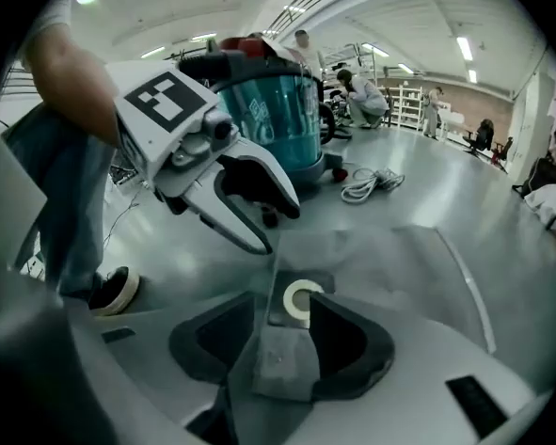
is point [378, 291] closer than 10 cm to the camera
No
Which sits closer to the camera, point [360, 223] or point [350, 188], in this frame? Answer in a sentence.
Point [360, 223] sits closer.
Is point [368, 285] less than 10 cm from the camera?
No
